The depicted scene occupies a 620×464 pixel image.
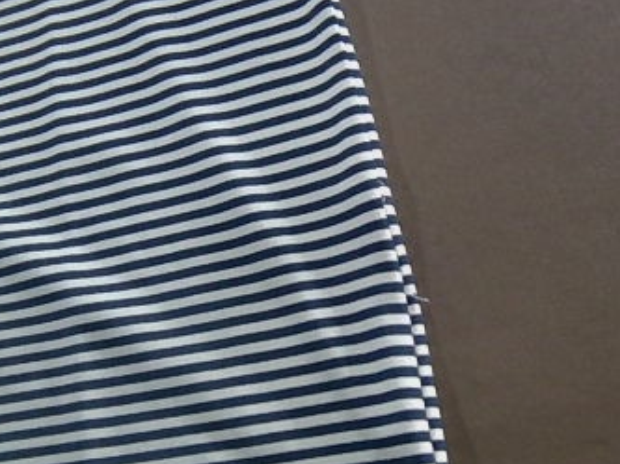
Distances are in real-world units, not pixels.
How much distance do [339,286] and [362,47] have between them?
0.261 ft

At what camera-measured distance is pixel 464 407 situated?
0.245 meters

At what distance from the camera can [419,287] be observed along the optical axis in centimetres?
25.8

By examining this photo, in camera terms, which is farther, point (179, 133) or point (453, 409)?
point (179, 133)

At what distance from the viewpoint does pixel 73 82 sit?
321 millimetres

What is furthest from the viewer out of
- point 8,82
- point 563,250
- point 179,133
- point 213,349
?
point 8,82

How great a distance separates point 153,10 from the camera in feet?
1.032

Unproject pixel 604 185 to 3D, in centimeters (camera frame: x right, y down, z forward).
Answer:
(8.5, -1.4, 24.6)

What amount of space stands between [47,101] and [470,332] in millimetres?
175

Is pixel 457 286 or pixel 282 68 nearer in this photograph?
pixel 457 286

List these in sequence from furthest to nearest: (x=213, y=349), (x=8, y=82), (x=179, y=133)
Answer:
1. (x=8, y=82)
2. (x=179, y=133)
3. (x=213, y=349)

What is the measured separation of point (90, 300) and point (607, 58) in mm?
182

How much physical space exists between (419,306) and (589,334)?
0.051 meters

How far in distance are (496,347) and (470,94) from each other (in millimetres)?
80

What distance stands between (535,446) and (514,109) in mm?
101

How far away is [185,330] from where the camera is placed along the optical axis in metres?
0.281

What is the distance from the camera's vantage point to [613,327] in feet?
0.771

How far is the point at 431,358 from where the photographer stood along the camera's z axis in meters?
0.252

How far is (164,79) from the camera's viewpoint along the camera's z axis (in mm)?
305

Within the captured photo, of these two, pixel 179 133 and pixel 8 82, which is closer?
pixel 179 133

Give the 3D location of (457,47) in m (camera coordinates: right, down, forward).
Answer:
(0.046, -0.058, 0.273)

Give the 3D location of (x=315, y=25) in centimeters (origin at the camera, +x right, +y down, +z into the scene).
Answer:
(0.2, -6.7, 28.8)

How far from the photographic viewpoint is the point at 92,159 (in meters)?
0.309
